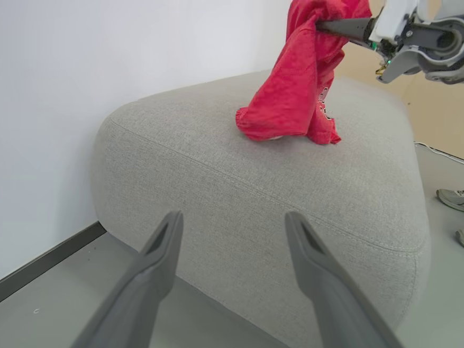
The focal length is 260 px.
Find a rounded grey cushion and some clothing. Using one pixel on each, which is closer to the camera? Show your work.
Rounded grey cushion: at (177, 162), depth ≈ 35.0 cm
Clothing: at (285, 111), depth ≈ 31.6 cm
Depths: 31.6 < 35.0
Closer to the camera: clothing
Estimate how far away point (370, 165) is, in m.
0.369
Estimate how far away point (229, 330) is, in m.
0.485
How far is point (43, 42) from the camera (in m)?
0.325
